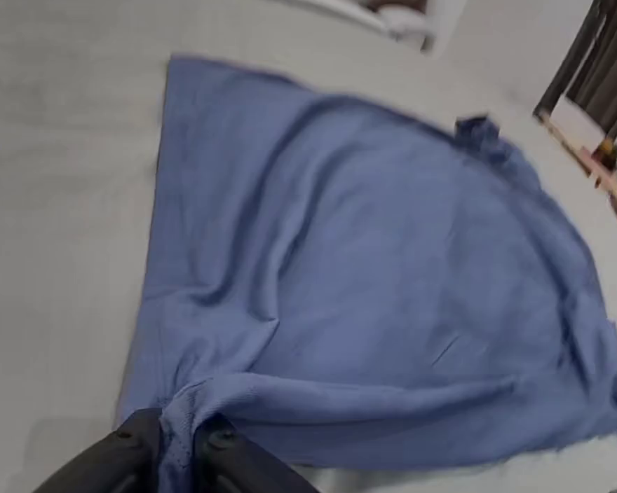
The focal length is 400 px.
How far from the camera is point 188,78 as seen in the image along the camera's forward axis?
40.4 cm

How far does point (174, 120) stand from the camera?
33.7cm

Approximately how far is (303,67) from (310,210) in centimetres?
33.8

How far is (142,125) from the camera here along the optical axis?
321 mm

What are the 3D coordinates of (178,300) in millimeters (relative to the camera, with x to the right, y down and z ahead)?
(-75, 32, 223)

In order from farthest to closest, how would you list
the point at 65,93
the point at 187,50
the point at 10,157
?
the point at 187,50 > the point at 65,93 > the point at 10,157

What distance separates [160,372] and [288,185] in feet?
0.632

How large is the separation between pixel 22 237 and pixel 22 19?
0.429m

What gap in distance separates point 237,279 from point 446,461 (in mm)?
179

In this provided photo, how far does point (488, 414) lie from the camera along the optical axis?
266mm

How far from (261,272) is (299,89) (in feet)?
0.979

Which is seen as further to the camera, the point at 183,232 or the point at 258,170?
the point at 258,170

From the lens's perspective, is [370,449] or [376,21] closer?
[370,449]

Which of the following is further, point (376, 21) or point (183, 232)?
point (376, 21)

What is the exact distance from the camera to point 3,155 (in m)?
0.234

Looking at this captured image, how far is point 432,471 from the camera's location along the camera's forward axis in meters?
0.216

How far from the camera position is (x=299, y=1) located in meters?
1.728

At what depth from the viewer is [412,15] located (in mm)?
1895

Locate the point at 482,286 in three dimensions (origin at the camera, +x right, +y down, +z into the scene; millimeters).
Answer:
(170, 37, 369)

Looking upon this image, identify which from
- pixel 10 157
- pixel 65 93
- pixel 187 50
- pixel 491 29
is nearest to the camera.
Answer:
pixel 10 157

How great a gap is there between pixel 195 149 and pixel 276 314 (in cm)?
16.3

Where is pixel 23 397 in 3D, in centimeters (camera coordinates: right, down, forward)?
(-13.4, 7.8, 15.1)

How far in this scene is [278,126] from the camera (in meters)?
0.389
